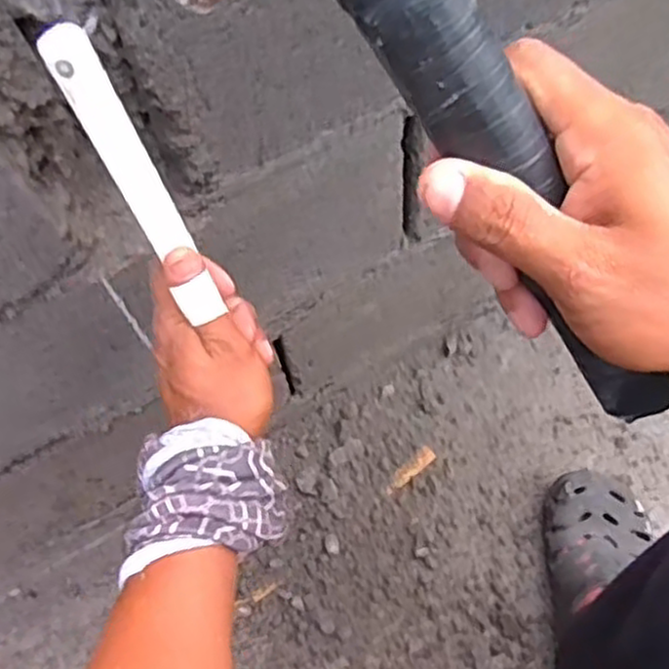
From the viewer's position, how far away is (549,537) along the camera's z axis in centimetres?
81.7

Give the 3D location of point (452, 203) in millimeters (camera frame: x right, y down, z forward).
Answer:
(41, -43, 266)

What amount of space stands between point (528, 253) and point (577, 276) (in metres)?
0.018

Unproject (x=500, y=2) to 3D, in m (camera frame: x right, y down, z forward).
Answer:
(0.106, -0.204, 0.508)

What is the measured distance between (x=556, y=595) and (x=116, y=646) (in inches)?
24.06

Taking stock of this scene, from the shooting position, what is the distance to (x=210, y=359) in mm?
424

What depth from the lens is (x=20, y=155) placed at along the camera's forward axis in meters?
0.442

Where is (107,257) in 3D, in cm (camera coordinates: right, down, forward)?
(-14.8, -4.5, 50.6)

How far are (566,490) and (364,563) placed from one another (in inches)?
9.61

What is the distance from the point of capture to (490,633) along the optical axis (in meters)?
0.800

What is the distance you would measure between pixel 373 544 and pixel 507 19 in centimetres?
55.7

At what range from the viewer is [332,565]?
2.741 ft

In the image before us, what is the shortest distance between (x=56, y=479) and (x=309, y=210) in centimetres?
35.7

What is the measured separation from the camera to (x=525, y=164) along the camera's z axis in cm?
26.8

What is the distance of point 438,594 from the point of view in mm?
823

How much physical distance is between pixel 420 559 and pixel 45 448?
1.418 feet

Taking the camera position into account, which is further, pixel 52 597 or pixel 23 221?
pixel 52 597

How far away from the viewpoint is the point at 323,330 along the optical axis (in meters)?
0.752

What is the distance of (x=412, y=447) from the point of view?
0.895m
